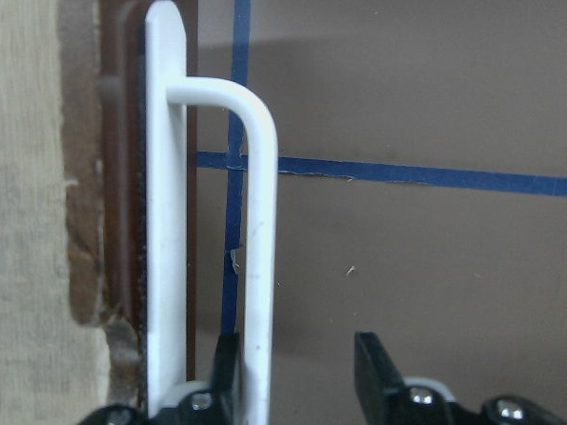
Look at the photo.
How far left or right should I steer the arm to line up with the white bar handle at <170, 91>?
3.6 centimeters left

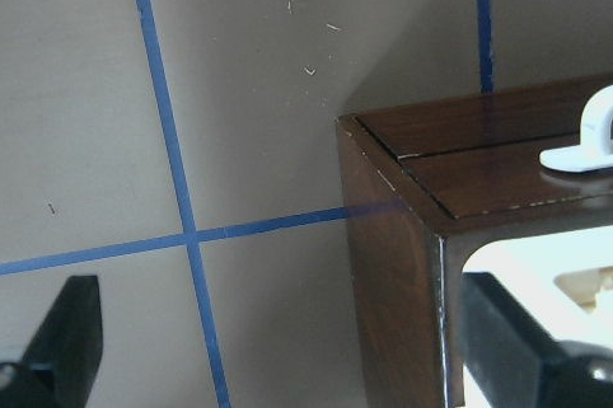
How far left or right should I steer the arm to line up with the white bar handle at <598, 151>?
15.3 centimeters right

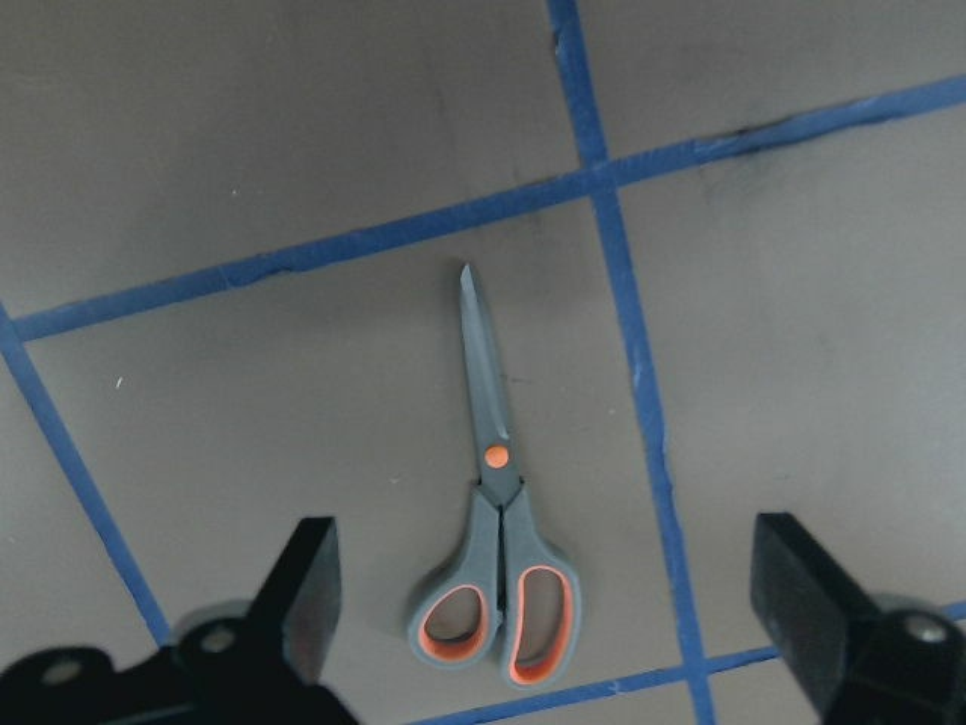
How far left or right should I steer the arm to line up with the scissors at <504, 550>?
1.0 centimeters left

